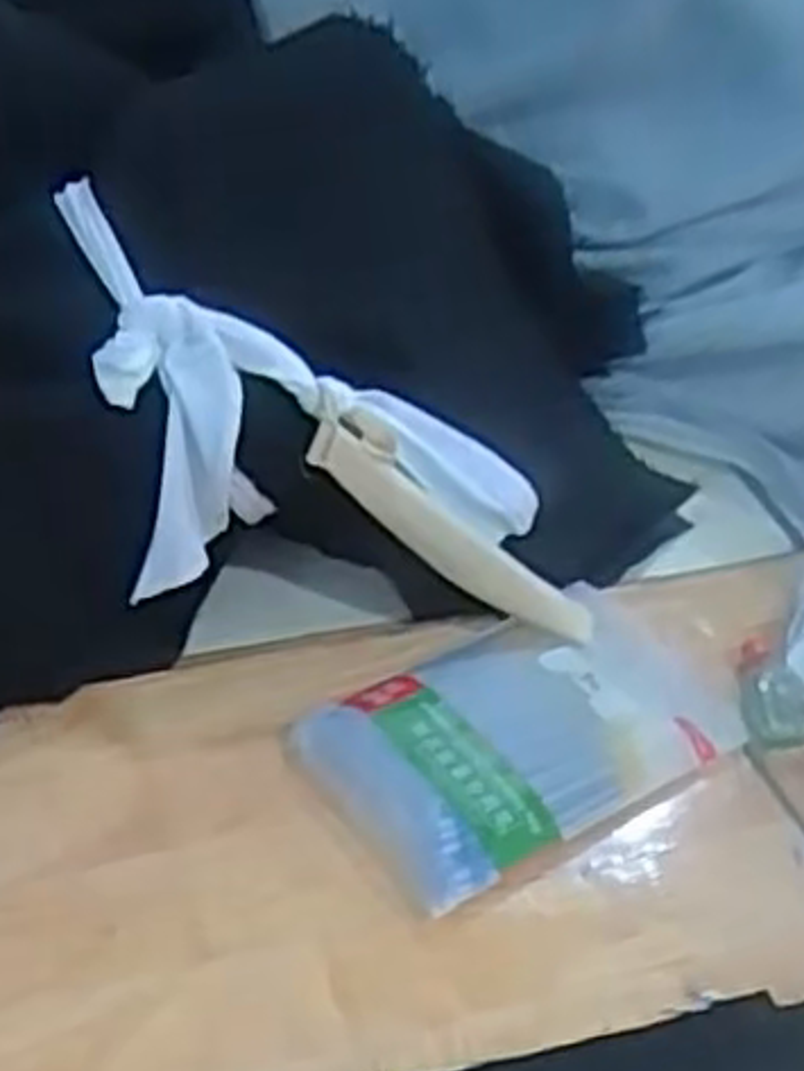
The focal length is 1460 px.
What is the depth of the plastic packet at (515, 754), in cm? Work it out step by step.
Edge pixels: (352, 827), (676, 658)
Actual size ≈ 15.7 cm
Size in pixels = sqrt((676 - 352)^2 + (827 - 658)^2) = 365 px
Distance = focal length * actual size / size in pixels = 1460 * 15.7 / 365 = 62.8 cm
